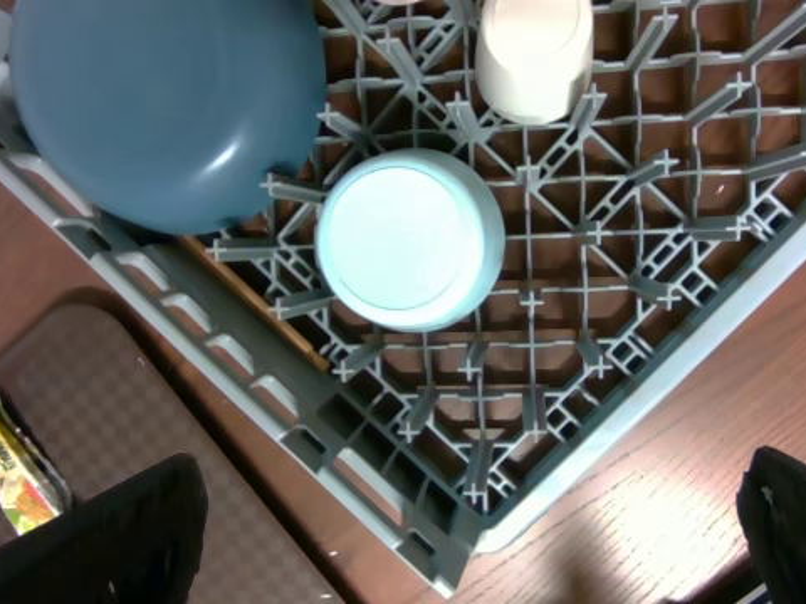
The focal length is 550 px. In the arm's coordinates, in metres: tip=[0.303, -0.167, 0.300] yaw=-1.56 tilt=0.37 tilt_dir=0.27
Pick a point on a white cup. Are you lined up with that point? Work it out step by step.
White cup: at (533, 44)
Where the gripper would land: (507, 318)
Offset right in the image: about 0.015 m
Offset up in the image: about 0.155 m
Image right, in the arm's axes = (cos(yaw), sin(yaw)) = (cos(-1.56), sin(-1.56)) = (0.011, -1.000)
Image up, in the arm's axes = (-sin(yaw), cos(yaw)) = (1.000, 0.011)
Move = offset right * image right + offset up * image up = 0.015 * (0.011, -1.000) + 0.155 * (1.000, 0.011) = (0.155, -0.013) m
Goal = tip + move = (0.303, -0.167) + (0.155, -0.013) = (0.458, -0.180) m
Length of the move = sqrt(0.155^2 + (-0.013)^2) = 0.156 m
Lined up (within 0.02 m)? 0.156 >= 0.02, so no
